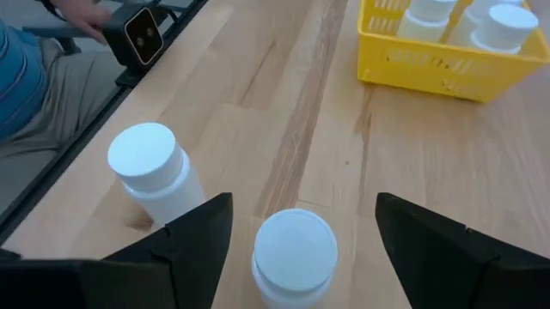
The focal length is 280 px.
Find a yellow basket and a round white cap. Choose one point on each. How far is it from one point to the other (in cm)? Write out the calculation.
Yellow basket: pixel (461, 72), depth: about 24.2 cm
Round white cap: pixel (295, 245), depth: about 12.0 cm
Difference across the image: about 19.0 cm
Depth difference = 24.2 - 12.0 = 12.2 cm
Straight-line distance = sqrt(difference across the image^2 + depth difference^2) = sqrt(19.0^2 + 12.2^2) = 22.6 cm
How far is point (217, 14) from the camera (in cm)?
36.1
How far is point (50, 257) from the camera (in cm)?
18.9
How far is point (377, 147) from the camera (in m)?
0.238
